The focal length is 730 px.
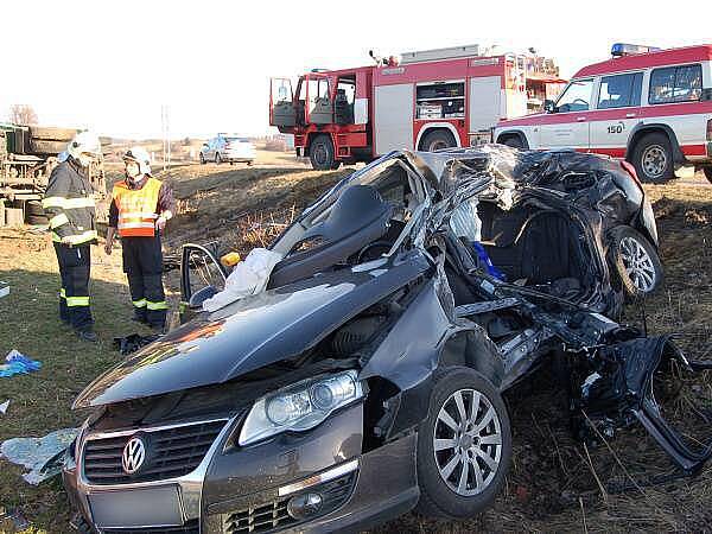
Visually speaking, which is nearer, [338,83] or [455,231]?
[455,231]

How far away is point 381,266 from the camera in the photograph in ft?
11.6

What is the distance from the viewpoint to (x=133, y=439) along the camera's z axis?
279cm

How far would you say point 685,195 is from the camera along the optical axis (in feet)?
29.5

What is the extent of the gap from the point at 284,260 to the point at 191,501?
1.74 m

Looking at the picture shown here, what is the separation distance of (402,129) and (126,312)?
10627 millimetres

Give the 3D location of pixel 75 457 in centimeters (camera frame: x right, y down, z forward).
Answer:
(-119, 81, 311)

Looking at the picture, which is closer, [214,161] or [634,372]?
[634,372]

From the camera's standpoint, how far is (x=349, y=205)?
399 cm

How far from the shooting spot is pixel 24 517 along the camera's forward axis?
3654 millimetres

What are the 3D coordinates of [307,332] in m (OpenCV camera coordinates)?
(-0.19, 0.26, 2.90)

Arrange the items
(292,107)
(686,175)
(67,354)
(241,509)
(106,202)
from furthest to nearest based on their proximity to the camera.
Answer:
(292,107) → (106,202) → (686,175) → (67,354) → (241,509)

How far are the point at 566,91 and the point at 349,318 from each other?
1106cm

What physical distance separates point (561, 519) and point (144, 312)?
195 inches

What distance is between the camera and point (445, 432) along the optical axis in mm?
3121

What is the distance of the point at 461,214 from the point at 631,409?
1.50m

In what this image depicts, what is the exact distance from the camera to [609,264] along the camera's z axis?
533 cm

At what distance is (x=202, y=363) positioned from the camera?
9.39 ft

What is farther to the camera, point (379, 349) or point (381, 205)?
point (381, 205)

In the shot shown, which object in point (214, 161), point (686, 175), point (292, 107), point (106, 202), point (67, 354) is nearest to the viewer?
point (67, 354)

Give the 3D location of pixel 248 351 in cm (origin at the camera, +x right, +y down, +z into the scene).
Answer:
(-41, 33, 283)

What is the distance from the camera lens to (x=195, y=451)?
2648mm

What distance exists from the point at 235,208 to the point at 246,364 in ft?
43.7
